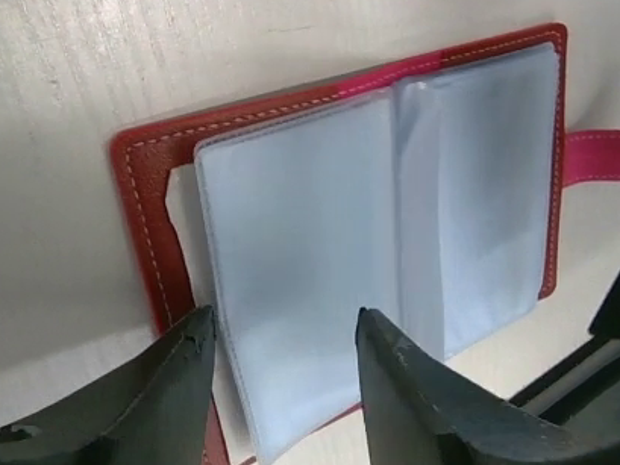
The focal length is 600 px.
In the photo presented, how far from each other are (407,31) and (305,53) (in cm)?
3.4

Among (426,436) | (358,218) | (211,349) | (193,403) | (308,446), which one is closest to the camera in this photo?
(426,436)

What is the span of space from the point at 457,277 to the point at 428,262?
0.015 m

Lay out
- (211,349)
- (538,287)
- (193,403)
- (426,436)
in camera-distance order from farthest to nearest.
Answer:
1. (538,287)
2. (211,349)
3. (193,403)
4. (426,436)

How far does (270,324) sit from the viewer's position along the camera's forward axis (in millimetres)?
157

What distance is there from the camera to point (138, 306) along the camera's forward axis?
0.140m

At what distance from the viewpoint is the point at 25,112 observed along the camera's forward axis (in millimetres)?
114

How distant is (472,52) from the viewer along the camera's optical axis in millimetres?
178

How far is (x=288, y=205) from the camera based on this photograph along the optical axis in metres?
0.149

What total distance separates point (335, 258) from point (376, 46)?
57 mm

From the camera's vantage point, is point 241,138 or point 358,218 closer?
point 241,138

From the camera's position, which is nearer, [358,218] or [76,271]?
[76,271]

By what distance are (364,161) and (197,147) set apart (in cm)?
4.6

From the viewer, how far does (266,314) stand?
156mm

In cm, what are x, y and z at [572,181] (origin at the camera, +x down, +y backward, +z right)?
(-1.9, -22.8, 9.9)

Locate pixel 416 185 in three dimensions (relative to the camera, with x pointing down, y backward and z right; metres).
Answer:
(-0.013, -0.172, 0.030)

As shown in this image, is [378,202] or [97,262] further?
[378,202]

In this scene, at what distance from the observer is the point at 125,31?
0.121 m

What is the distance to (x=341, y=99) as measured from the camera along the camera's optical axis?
15.1cm

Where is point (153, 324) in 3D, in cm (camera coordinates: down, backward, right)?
(2.2, -14.3, -3.8)

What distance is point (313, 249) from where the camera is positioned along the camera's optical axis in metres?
0.157

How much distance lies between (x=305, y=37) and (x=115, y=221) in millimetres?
64

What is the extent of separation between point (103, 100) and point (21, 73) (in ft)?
0.054
